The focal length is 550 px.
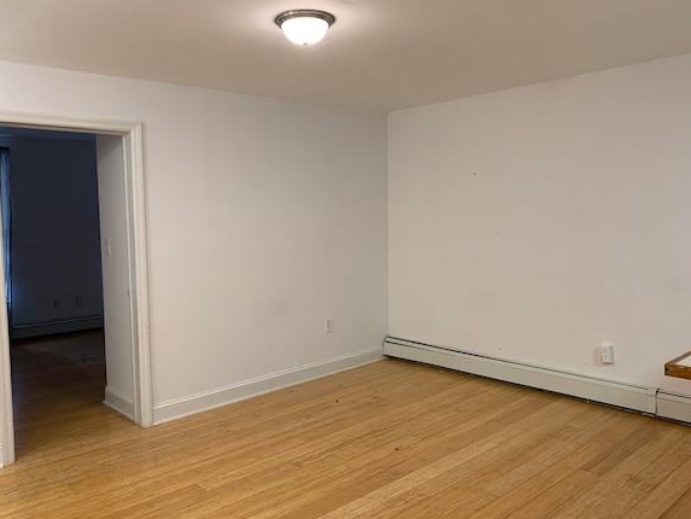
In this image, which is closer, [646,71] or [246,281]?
[646,71]

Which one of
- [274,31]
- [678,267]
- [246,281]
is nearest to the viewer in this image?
[274,31]

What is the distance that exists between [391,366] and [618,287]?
2.07 m

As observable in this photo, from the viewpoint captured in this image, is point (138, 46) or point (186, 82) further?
point (186, 82)

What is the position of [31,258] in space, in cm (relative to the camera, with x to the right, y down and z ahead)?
(-392, -1, 689)

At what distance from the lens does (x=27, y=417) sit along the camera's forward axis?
13.0 ft

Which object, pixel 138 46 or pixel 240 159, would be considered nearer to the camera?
pixel 138 46

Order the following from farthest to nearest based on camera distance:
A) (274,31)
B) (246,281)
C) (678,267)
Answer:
(246,281)
(678,267)
(274,31)

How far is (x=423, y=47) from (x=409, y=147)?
1.99 meters

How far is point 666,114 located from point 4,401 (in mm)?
4375

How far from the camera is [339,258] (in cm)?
489

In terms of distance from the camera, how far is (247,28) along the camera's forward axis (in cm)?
271

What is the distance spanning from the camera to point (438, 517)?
256cm

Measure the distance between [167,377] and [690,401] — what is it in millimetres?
3427

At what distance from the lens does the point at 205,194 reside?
157 inches

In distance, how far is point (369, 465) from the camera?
3.11m

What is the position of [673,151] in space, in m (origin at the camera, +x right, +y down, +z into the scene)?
(2.09, -0.69, 3.54)

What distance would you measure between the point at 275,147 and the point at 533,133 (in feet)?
6.52

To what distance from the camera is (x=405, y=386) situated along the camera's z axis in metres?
4.48

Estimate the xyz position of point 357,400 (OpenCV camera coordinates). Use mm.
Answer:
(91, 1063, 4186)

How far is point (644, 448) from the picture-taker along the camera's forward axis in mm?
3235

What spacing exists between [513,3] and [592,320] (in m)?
2.42

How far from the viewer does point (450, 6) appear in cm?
247
